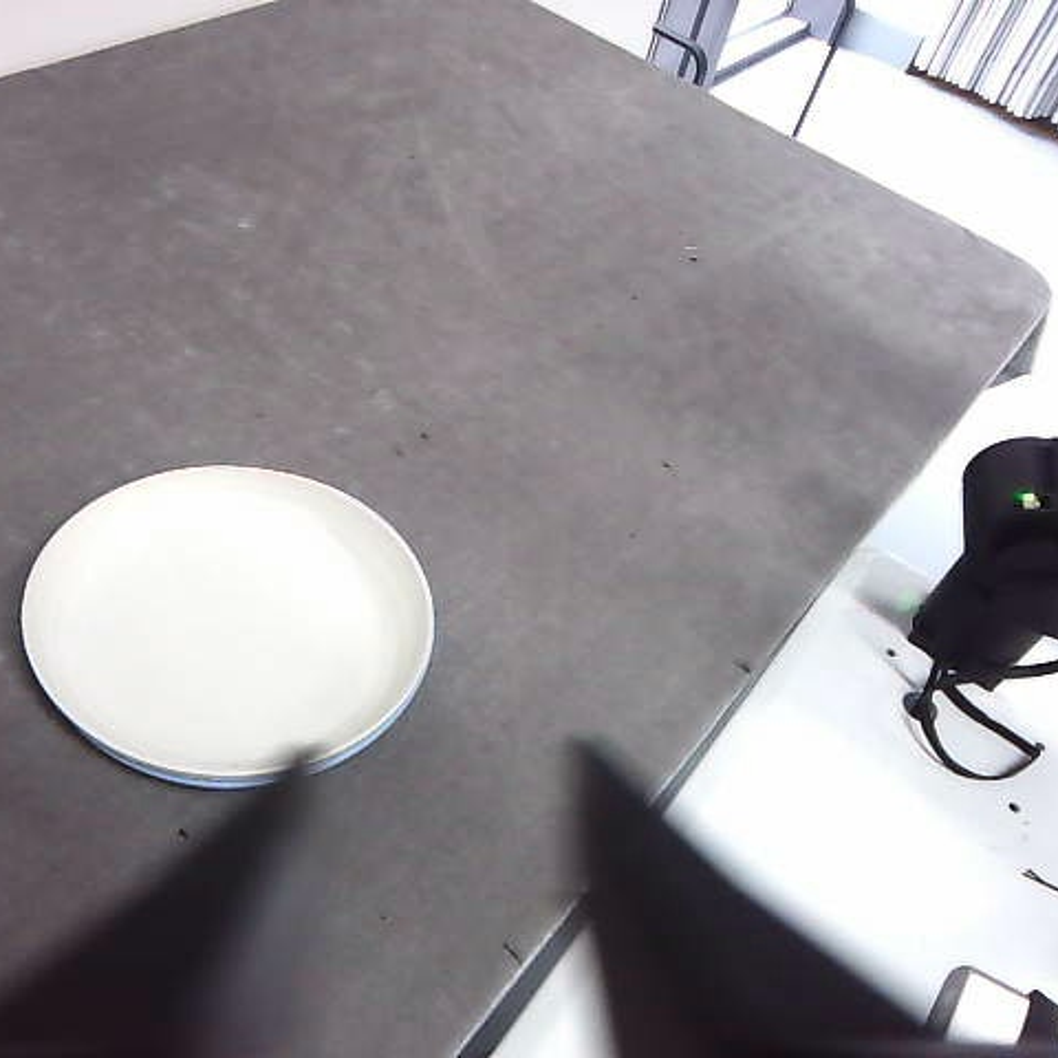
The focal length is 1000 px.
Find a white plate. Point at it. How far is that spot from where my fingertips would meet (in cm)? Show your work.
Where the fingertips would meet: pixel (456, 770), depth ≈ 12.3 cm
White plate: pixel (228, 618), depth ≈ 53.7 cm
Forward = object depth − fingertip depth = 53.7 − 12.3 = 41.4 cm
Right of the fingertips ≈ -12.0 cm
Down from the fingertips ≈ 1.8 cm
Distance = √(forward² + right² + down²) = √(41.4² + (-12.0)² + 1.8²) = 43.1 cm
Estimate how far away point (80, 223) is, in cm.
74.6
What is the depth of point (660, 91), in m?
1.051
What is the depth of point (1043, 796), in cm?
54.5
